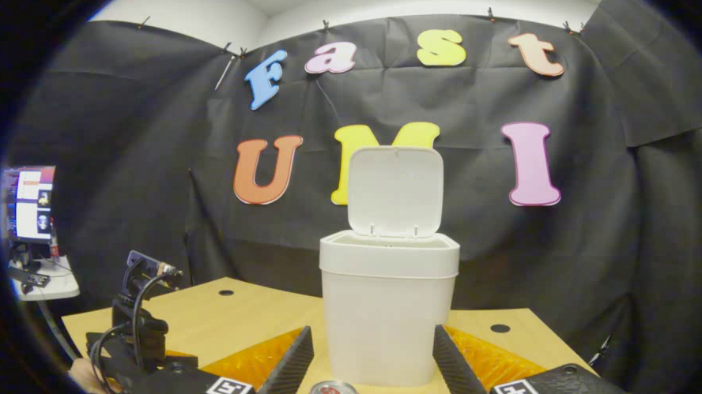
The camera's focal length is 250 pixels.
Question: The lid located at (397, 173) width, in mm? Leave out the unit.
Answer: 186

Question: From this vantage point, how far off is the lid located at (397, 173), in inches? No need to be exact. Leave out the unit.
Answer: 19

